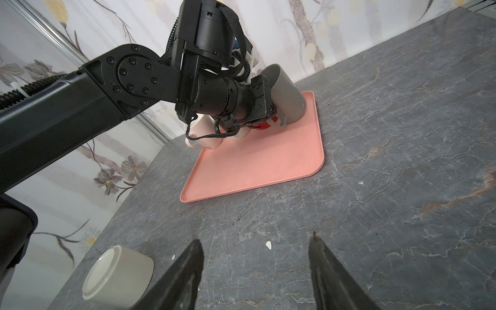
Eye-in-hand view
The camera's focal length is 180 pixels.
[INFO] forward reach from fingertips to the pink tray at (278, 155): 27.6 cm
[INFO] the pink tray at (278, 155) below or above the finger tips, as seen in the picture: Above
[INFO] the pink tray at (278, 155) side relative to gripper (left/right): Right
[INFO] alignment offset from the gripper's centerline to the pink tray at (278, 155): Right: 5.6 cm, down: 9.8 cm
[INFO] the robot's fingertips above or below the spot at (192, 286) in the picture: Above
